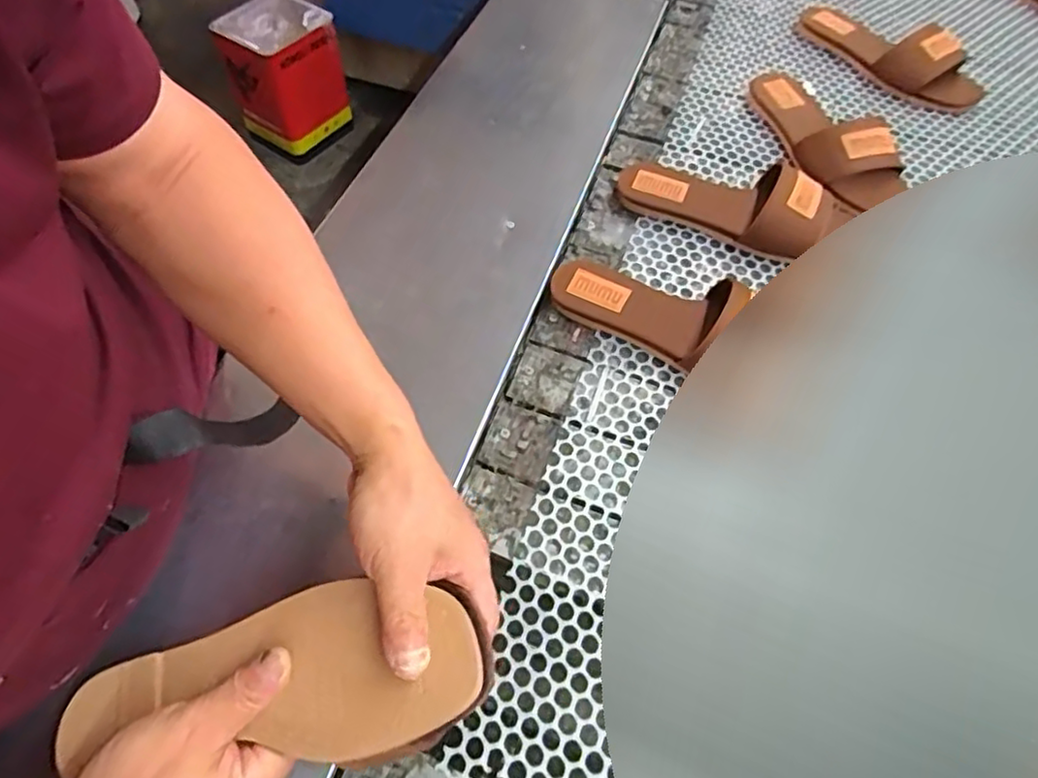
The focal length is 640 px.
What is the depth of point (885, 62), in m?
0.809
